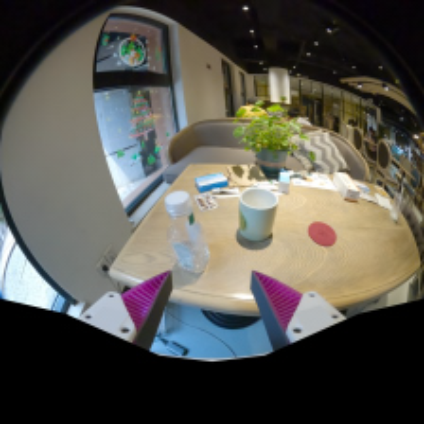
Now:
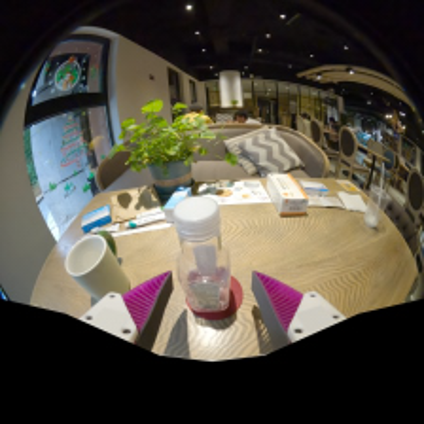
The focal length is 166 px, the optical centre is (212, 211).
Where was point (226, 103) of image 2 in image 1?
[275, 98]
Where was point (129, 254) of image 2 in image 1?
hidden
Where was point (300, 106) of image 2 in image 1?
[343, 111]
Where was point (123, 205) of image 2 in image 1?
[238, 175]
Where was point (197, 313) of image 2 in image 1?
[317, 241]
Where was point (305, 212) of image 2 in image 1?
[357, 201]
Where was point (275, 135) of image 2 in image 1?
[328, 139]
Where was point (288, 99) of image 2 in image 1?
[332, 101]
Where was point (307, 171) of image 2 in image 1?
[351, 175]
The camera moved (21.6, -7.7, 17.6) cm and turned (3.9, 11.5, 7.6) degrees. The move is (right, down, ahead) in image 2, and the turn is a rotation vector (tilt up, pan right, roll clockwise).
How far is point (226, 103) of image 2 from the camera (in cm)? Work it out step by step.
Match in image 1: (275, 98)
Lens distortion: too large to triangulate
Depth ≈ 423.4 cm
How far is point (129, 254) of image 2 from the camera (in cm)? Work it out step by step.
Match in image 1: hidden, so can't triangulate
Depth ≈ 31.2 cm
